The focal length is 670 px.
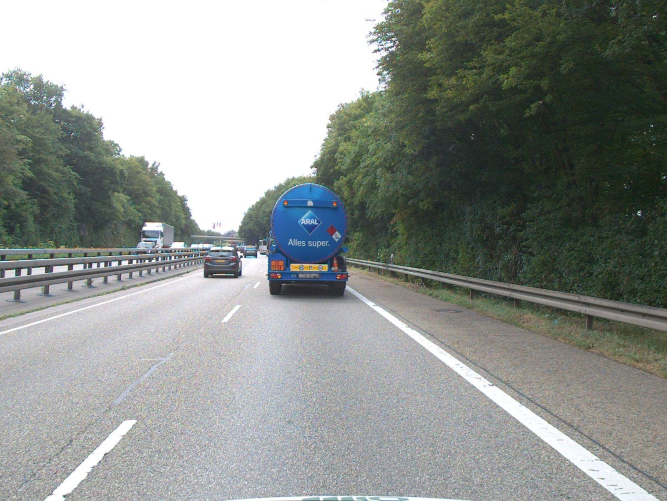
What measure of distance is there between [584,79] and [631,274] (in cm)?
438

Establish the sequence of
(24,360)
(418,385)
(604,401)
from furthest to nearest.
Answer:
(24,360) > (418,385) > (604,401)

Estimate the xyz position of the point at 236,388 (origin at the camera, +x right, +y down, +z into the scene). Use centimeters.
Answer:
(-107, 144, 736)

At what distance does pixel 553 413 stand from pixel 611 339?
5138mm

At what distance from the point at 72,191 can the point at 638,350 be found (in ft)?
241

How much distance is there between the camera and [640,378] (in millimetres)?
8405

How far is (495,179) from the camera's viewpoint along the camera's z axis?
23.7 meters

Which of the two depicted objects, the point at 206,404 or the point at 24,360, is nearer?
the point at 206,404

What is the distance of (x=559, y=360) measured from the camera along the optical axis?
9.61 m

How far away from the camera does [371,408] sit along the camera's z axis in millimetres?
6632

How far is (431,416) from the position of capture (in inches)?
245

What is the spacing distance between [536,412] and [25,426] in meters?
4.65

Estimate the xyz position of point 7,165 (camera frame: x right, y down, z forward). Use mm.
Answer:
(-26720, -6634, 54631)

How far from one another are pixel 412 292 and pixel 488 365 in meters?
14.8

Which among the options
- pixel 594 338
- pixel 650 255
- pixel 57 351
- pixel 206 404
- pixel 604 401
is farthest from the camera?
pixel 650 255

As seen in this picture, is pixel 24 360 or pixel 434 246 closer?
pixel 24 360

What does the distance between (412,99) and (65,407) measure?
15.4 meters

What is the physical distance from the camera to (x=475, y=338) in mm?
11792

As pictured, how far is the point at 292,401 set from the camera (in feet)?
22.4

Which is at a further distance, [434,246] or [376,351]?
[434,246]

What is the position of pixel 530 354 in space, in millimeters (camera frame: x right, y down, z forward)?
(2926, 1470, 10060)

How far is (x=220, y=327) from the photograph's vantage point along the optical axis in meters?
12.8

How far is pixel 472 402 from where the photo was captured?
6855 mm
